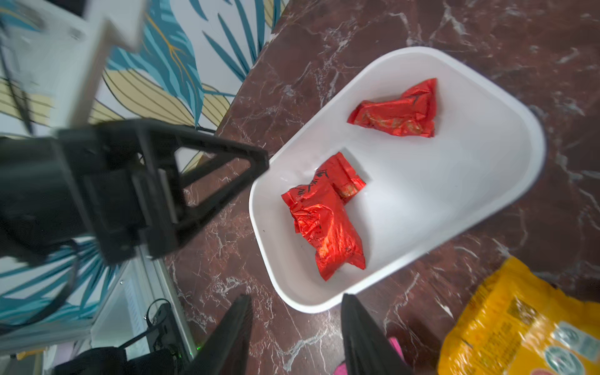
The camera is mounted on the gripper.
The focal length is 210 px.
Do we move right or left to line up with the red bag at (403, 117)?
right

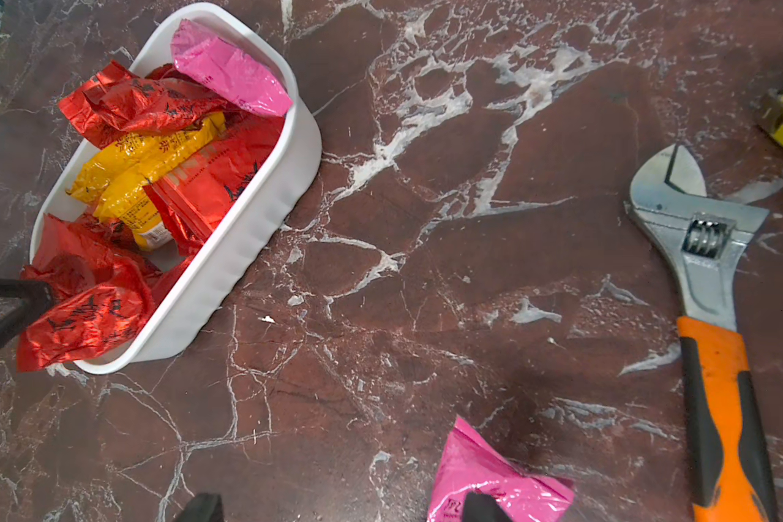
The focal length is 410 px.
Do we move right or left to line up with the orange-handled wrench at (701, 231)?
right

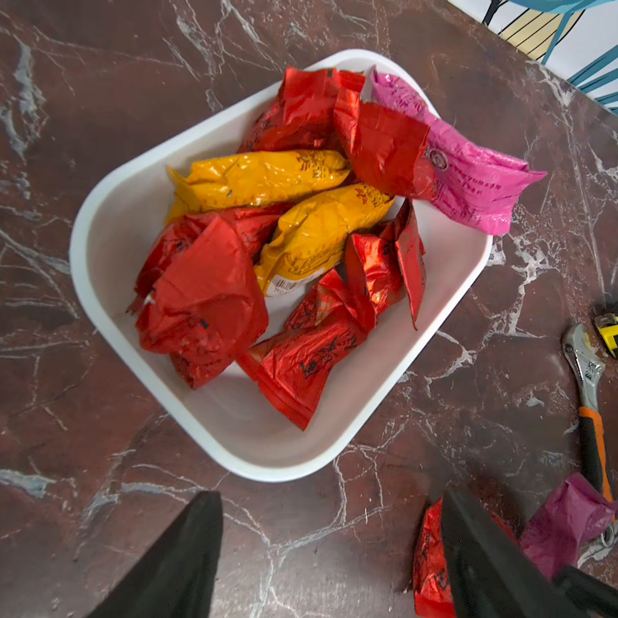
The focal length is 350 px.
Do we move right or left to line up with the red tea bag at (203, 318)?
left

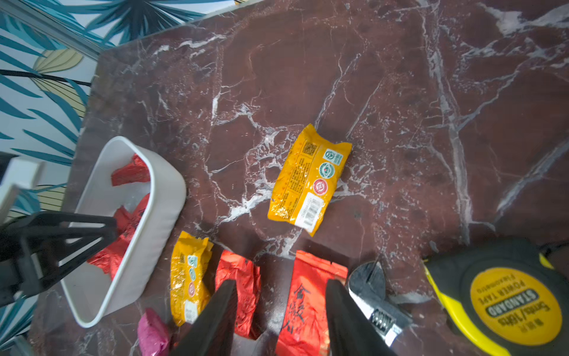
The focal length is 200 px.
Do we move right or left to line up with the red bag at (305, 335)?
right

